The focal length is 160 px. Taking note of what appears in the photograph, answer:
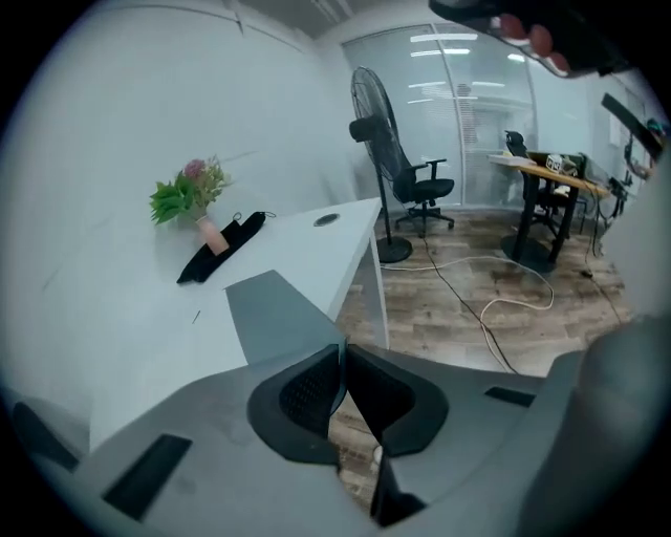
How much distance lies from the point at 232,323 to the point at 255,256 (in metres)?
0.188

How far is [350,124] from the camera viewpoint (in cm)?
83.9

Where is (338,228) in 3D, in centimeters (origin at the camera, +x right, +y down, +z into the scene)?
(-0.1, -7.8, 30.7)

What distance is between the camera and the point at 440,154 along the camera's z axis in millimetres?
1441

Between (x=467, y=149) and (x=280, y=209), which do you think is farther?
(x=467, y=149)

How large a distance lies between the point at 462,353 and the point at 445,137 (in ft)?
6.956

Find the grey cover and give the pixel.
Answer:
(278, 310)

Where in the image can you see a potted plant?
(189, 191)

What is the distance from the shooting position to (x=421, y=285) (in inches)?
39.94

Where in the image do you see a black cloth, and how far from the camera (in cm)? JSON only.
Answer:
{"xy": [202, 265], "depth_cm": 35.0}

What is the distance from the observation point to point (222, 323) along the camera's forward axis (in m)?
0.182

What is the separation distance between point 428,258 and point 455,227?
2.104 ft

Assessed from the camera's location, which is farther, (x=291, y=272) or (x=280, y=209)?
(x=280, y=209)

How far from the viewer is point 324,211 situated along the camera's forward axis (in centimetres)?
42.9

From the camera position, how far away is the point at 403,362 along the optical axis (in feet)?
0.248

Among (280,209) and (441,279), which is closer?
(280,209)

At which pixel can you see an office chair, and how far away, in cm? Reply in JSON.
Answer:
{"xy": [419, 189], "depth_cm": 127.4}

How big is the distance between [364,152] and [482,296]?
1.957m

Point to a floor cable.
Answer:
(514, 299)

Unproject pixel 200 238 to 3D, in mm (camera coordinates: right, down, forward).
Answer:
(-505, -107, 471)

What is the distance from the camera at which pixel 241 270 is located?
297 mm

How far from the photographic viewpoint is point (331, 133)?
1.323 m
